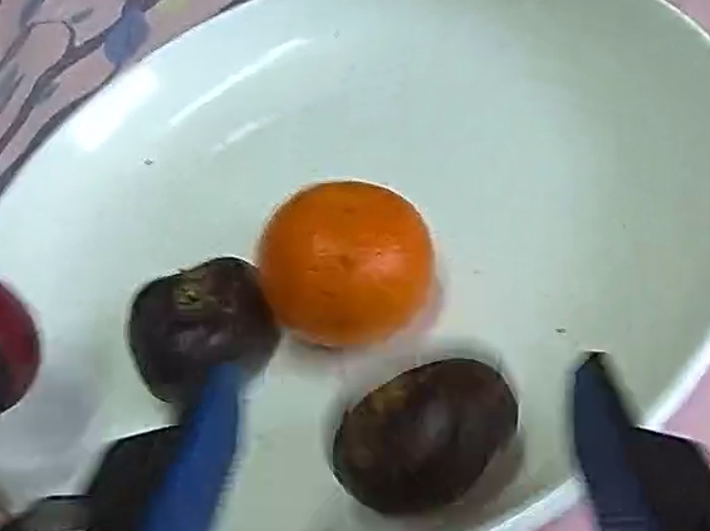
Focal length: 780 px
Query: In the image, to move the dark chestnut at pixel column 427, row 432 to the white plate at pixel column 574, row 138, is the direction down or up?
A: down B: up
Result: B
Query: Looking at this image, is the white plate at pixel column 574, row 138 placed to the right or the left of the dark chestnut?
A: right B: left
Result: A
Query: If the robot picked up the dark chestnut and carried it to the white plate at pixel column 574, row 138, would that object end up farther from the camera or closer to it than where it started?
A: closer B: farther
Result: B
